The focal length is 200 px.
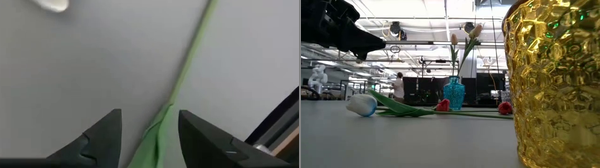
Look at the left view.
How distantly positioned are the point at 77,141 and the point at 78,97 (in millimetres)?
66

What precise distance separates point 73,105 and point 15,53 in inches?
1.82

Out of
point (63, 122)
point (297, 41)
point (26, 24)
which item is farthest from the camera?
point (297, 41)

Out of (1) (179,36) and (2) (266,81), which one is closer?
(1) (179,36)

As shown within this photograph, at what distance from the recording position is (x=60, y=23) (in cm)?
11.4

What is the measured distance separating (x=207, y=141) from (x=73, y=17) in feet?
0.318

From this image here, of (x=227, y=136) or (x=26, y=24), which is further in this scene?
(x=26, y=24)

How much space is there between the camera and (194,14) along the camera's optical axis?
0.135m

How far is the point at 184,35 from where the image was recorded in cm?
13.6

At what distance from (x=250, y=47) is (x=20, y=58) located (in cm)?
15.4

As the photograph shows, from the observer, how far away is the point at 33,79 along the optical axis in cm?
11.8

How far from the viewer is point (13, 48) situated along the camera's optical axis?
0.363ft

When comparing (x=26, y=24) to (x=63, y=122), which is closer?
(x=26, y=24)

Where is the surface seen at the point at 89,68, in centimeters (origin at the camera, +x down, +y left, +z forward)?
(-1.0, 3.8, 12.5)

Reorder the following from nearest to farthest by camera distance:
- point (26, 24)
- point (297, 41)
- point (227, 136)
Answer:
point (227, 136), point (26, 24), point (297, 41)

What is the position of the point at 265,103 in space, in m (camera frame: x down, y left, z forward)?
(0.015, -0.091, 0.167)

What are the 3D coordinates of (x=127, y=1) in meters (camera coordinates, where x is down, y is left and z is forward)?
(-0.050, 0.013, 0.121)

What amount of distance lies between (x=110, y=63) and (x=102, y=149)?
0.074 meters

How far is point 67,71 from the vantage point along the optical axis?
4.81 inches

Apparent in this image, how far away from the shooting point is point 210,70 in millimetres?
148

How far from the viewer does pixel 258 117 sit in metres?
0.168

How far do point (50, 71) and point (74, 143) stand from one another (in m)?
0.071

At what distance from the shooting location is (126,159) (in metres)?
0.147
